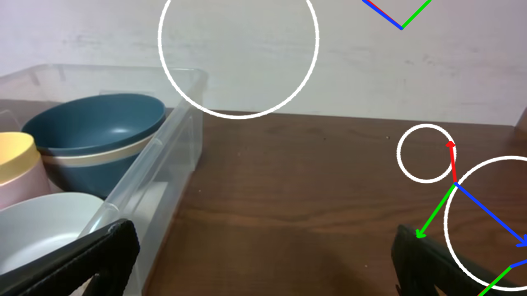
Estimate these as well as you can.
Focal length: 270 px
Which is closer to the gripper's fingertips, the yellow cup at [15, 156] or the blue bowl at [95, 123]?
the yellow cup

